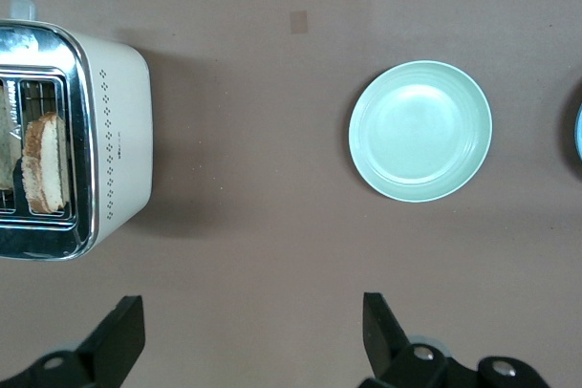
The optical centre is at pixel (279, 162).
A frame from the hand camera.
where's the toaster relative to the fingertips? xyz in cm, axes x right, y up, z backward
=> (-18.1, 14.5, -19.5)
